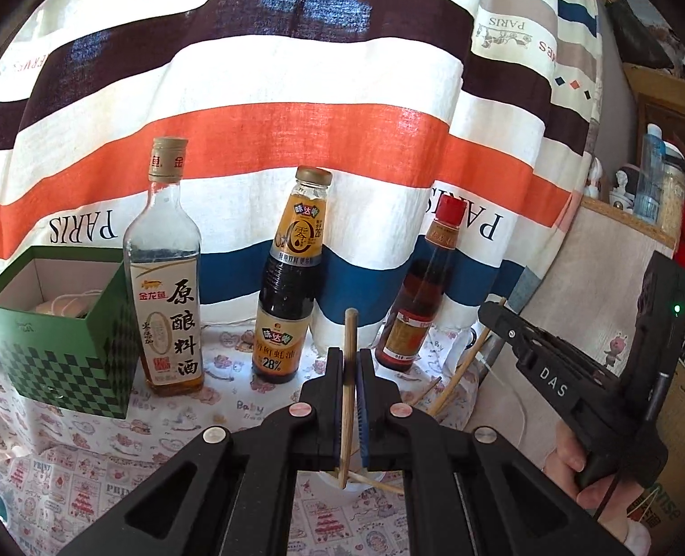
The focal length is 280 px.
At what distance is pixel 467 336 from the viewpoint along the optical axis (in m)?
0.410

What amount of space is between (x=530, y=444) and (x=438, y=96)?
0.476 meters

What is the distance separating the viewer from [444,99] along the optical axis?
0.184 meters

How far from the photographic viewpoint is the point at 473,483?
0.163 ft

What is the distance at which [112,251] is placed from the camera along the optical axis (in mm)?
218

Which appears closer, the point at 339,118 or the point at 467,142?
the point at 339,118

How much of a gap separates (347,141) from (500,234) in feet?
0.702

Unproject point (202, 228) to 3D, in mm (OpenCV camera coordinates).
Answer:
(-132, -48, 235)

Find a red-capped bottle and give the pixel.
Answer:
[419, 299]

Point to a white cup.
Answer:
(332, 490)

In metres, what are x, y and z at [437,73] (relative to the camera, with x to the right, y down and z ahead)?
(0.076, -0.167, 0.168)

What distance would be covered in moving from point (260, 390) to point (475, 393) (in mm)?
348

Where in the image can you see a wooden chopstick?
[348, 411]

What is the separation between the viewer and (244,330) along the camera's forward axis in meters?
0.351

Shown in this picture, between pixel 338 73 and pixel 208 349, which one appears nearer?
pixel 338 73

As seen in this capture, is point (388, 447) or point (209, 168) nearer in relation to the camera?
point (388, 447)

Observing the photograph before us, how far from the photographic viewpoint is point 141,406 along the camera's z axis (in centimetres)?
21.4

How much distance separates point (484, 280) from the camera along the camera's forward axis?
33.1 cm

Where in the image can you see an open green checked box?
(54, 344)

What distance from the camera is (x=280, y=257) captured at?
25.0 centimetres

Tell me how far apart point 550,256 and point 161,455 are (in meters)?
0.587
